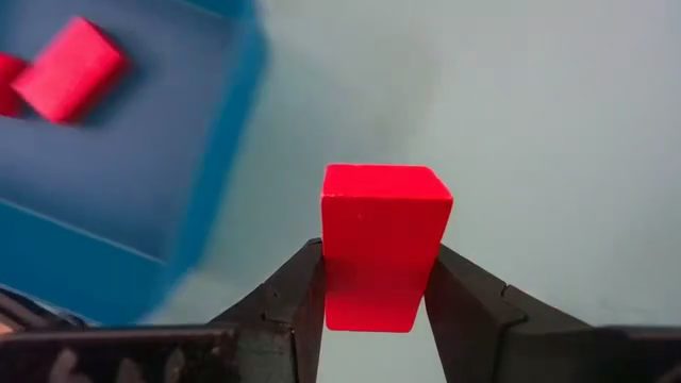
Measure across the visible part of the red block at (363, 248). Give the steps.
Real size: about 3.0 cm
Opposite edges: (322, 248), (438, 248)
Apparent size = 438 - 322 = 116 px
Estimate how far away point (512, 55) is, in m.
0.21
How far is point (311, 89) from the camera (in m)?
0.22
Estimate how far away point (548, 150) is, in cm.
21.9
